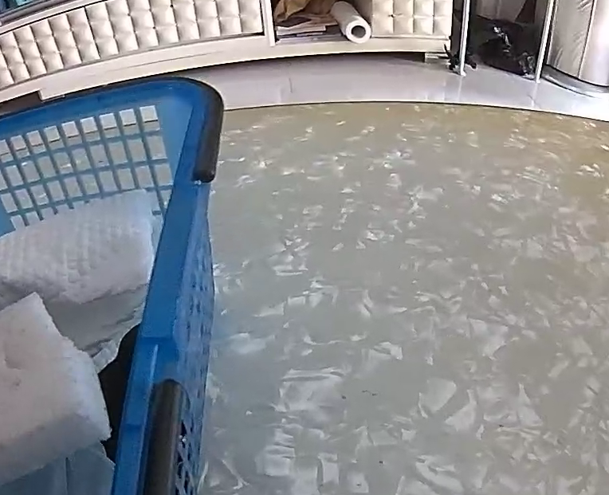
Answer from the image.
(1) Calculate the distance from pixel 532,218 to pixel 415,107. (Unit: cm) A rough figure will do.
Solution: Approximately 18cm.
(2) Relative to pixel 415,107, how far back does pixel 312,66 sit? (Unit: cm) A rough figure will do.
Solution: Estimated 110cm.
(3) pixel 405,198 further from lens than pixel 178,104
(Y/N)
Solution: Y
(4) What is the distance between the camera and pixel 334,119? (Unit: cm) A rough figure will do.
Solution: Approximately 45cm.
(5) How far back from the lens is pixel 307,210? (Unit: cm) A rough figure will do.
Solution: It's 36cm away.
